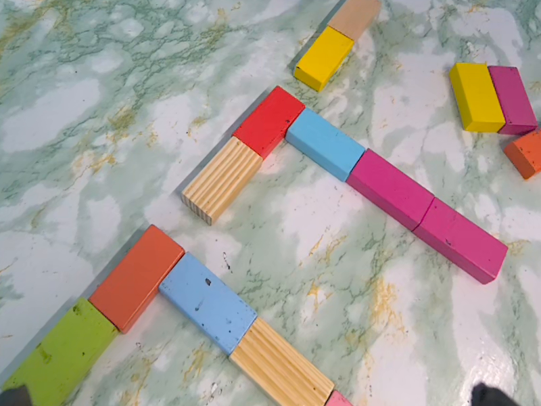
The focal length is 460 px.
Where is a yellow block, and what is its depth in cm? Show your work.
Position in the image: (471, 76)
Endpoints: (467, 63), (487, 131)
Span in pixels = √((487 − 467)² + (131 − 63)²) = 71 px
Real span ≈ 6.2 cm
Depth = focal length × real span / span in pixels = 460 × 6.2 / 71 = 40.2 cm
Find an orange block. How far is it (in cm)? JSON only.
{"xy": [128, 288], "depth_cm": 29.0}
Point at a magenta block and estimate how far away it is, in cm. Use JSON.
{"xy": [380, 181], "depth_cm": 34.5}
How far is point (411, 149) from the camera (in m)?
0.38
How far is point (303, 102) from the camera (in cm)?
39.1
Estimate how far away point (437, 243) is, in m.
0.33
